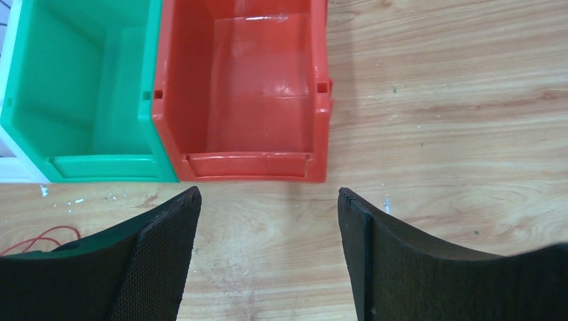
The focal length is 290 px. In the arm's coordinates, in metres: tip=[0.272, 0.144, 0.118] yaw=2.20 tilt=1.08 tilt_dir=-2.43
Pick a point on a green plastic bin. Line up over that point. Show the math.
Green plastic bin: at (76, 118)
Where the gripper would land: (292, 206)
Error right in the image ≈ -0.200 m
Error up in the image ≈ 0.079 m
Image right, in the arm's axes = (cos(yaw), sin(yaw)) = (cos(2.20), sin(2.20)) = (-0.589, 0.808)
Image up, in the arm's axes = (-sin(yaw), cos(yaw)) = (-0.808, -0.589)
Move = error right * image right + error up * image up = -0.200 * (-0.589, 0.808) + 0.079 * (-0.808, -0.589) = (0.054, -0.208) m
Goal = tip + move = (0.272, 0.144) + (0.054, -0.208) = (0.326, -0.064) m
Distance to move = sqrt(0.054^2 + (-0.208)^2) = 0.215 m
Lined up before moving (within 0.02 m)? 0.215 >= 0.02, so no
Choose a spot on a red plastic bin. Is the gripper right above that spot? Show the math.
Red plastic bin: at (241, 108)
Where the gripper would land: (292, 206)
Error right in the image ≈ -0.048 m
Error up in the image ≈ 0.091 m
Image right, in the arm's axes = (cos(yaw), sin(yaw)) = (cos(2.20), sin(2.20)) = (-0.589, 0.808)
Image up, in the arm's axes = (-sin(yaw), cos(yaw)) = (-0.808, -0.589)
Move = error right * image right + error up * image up = -0.048 * (-0.589, 0.808) + 0.091 * (-0.808, -0.589) = (-0.045, -0.092) m
Goal = tip + move = (0.272, 0.144) + (-0.045, -0.092) = (0.227, 0.052) m
Distance to move = sqrt((-0.045)^2 + (-0.092)^2) = 0.102 m
Lined up (within 0.02 m)? 0.102 >= 0.02, so no
